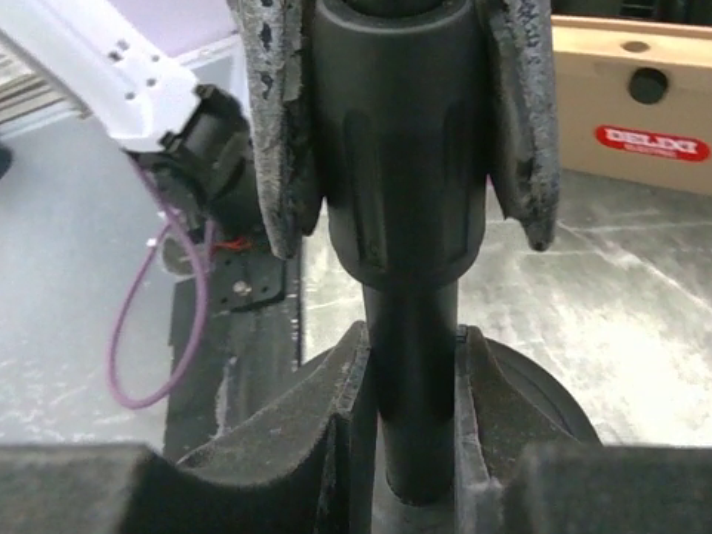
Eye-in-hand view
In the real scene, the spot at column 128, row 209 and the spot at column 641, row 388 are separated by 0.549 m, point to point.
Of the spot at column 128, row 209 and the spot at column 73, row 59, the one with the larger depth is the spot at column 128, row 209.
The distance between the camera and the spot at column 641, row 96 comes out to 0.363 m.
